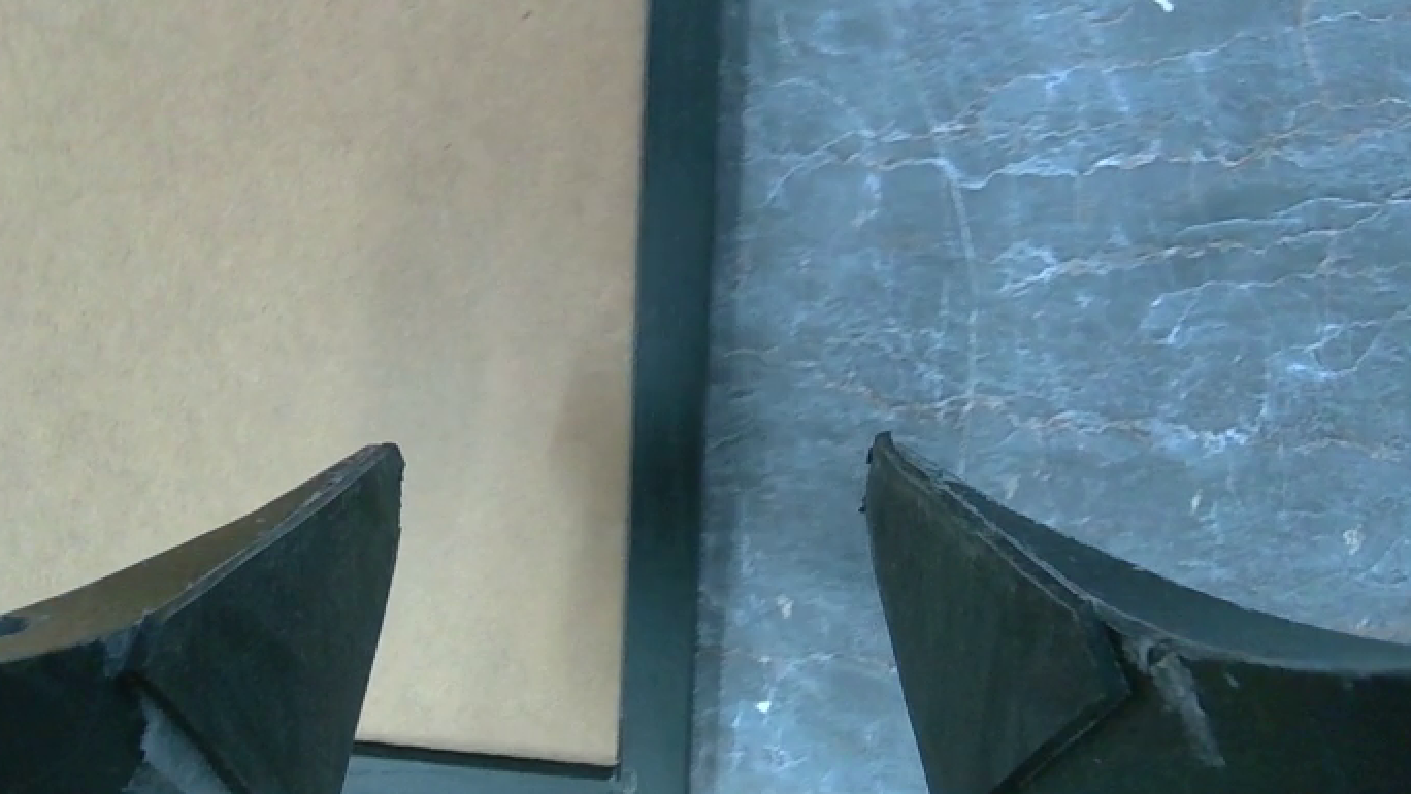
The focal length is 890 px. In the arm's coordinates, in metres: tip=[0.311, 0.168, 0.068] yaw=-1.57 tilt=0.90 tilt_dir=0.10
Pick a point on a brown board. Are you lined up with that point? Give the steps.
Brown board: pixel (205, 112)
Spot straight below the gripper: (661, 437)
Gap right in the picture ~ -0.112 m
Gap up in the picture ~ 0.077 m
Picture right, in the arm's axes = (cos(yaw), sin(yaw)) = (cos(-1.57), sin(-1.57)) = (0.001, -1.000)
Picture up, in the arm's axes = (-sin(yaw), cos(yaw)) = (1.000, 0.001)
Move = gap right * picture right + gap up * picture up = -0.112 * (0.001, -1.000) + 0.077 * (1.000, 0.001) = (0.077, 0.112) m
Target = tip + move = (0.311, 0.168) + (0.077, 0.112) = (0.388, 0.280) m
Distance to move = sqrt(0.077**2 + 0.112**2) = 0.136 m
Lined up (within 0.02 m)? 0.136 >= 0.02, so no
